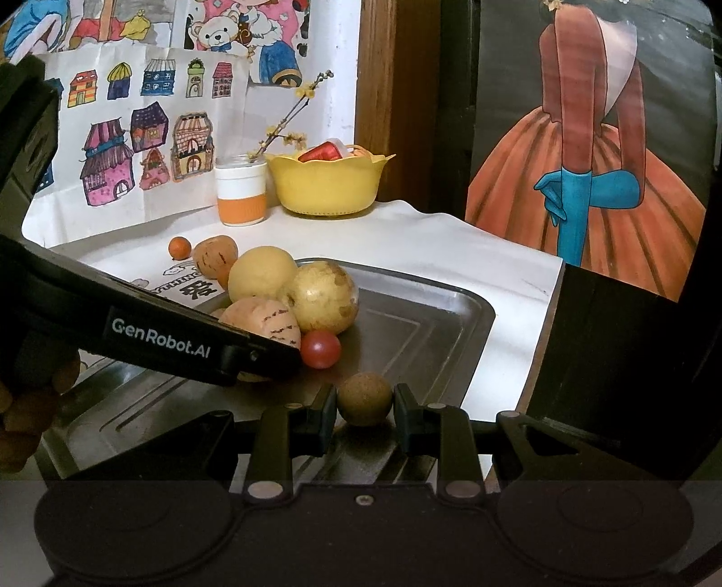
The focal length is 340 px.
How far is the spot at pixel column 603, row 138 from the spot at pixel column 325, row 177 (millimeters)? They're about 591 millimeters apart.
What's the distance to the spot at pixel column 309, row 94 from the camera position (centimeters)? The spot at pixel column 309, row 94 sits about 41.9 centimeters away.
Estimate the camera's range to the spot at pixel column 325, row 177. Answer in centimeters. It's roughly 45.2 centimeters from the lens.
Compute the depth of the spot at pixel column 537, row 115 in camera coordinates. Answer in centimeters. Around 57.0 centimeters.
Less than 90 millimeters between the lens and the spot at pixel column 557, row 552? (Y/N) Y
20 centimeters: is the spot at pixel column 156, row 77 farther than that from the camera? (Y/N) Y
